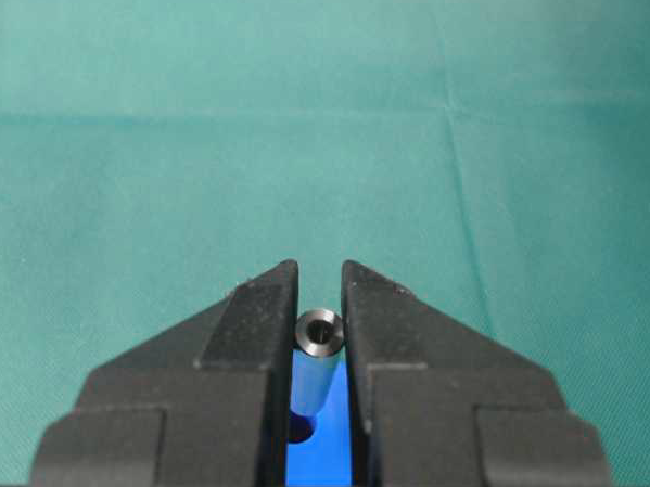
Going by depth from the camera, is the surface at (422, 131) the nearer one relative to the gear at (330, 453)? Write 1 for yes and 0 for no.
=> 0
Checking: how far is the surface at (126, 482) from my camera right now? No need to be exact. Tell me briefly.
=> Estimated at 77 millimeters.
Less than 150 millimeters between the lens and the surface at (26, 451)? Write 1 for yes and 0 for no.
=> 0
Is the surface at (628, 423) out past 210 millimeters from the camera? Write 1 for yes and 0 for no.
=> 1
